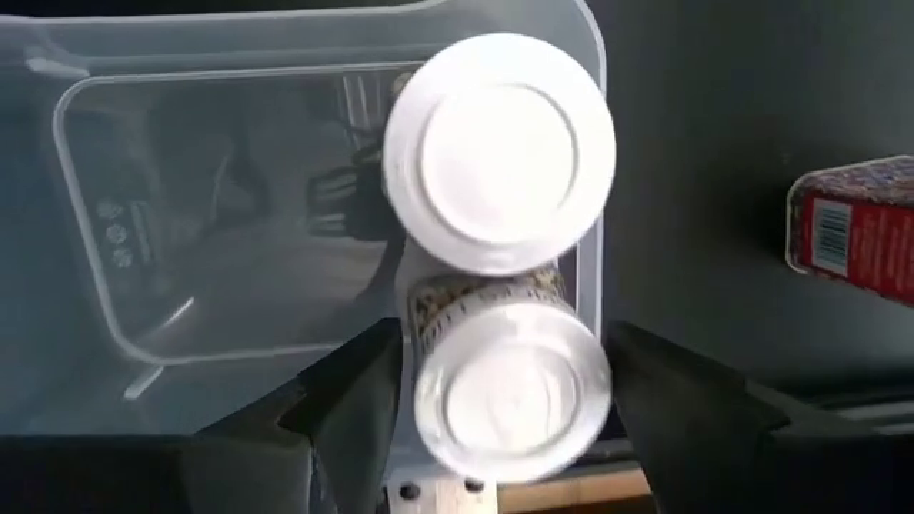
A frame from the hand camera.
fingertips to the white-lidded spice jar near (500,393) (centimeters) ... 1.6
